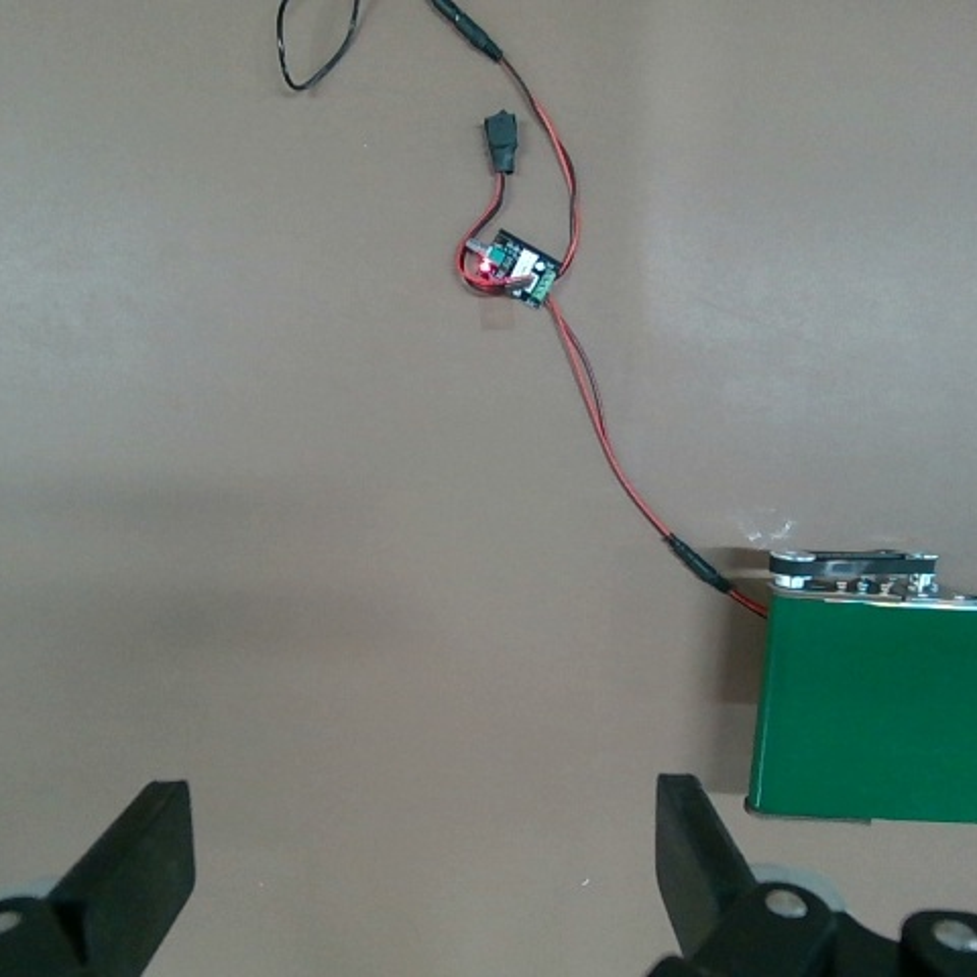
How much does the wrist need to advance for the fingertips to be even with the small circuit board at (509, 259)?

38.9 centimetres.

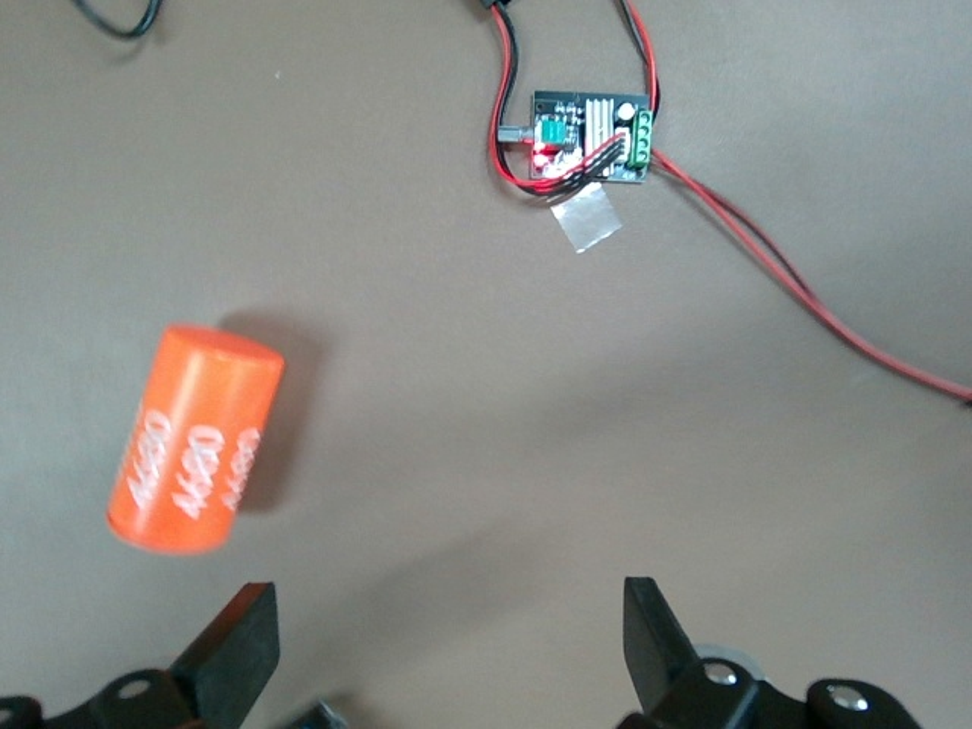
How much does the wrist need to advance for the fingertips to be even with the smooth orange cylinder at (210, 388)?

5.8 centimetres.

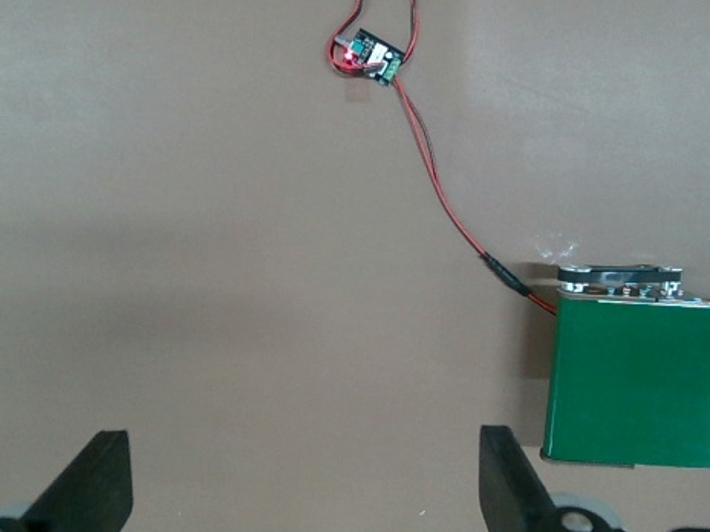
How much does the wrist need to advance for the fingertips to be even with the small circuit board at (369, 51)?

40.4 centimetres.

